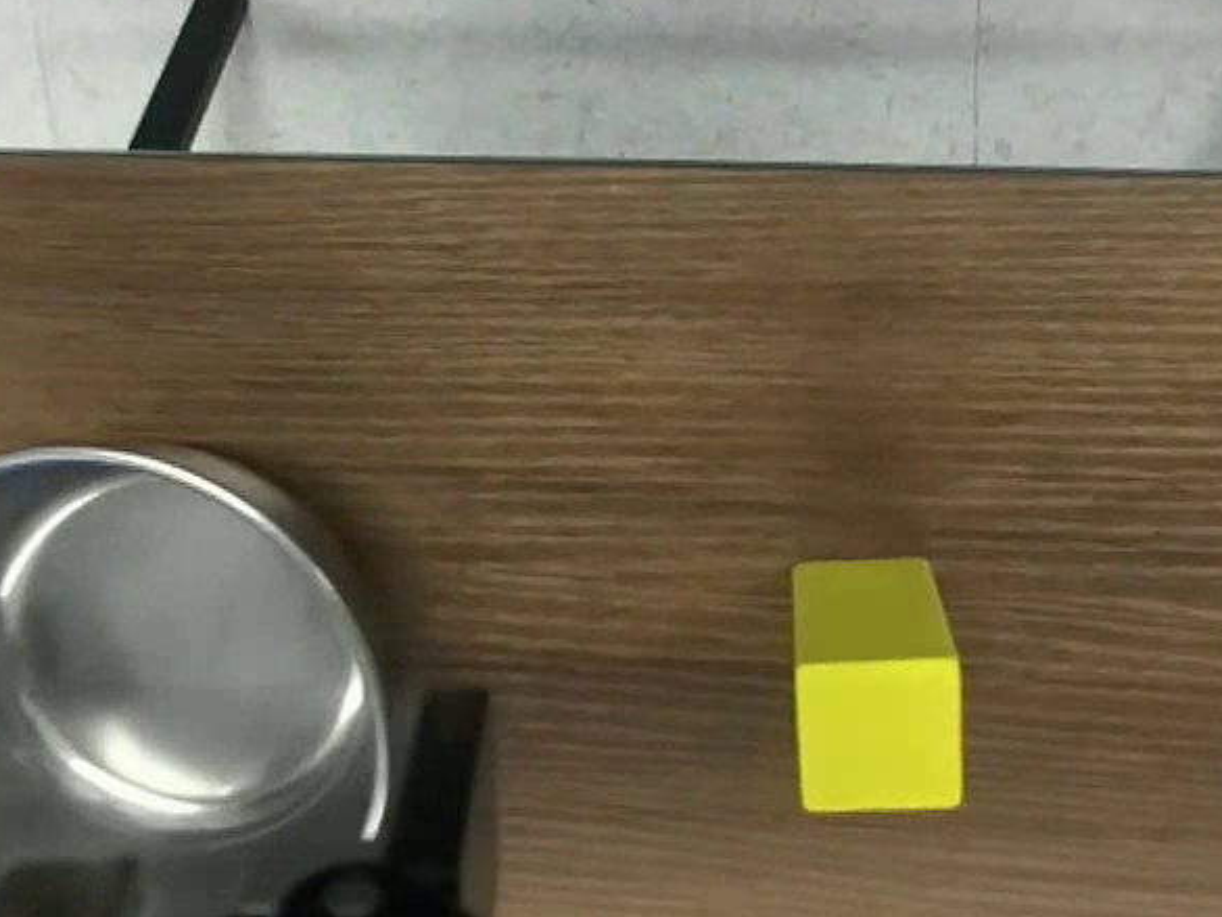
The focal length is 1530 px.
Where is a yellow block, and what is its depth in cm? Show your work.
Location: (867, 621)
Endpoints: (794, 689), (959, 682)
Size in pixels = √((959 - 794)² + (689 - 682)²) = 165 px
Real size ≈ 2.9 cm
Depth = focal length · real size / size in pixels = 1530 · 2.9 / 165 = 26.9 cm
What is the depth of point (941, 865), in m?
0.354
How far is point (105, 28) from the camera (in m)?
1.023
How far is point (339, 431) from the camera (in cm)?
33.6
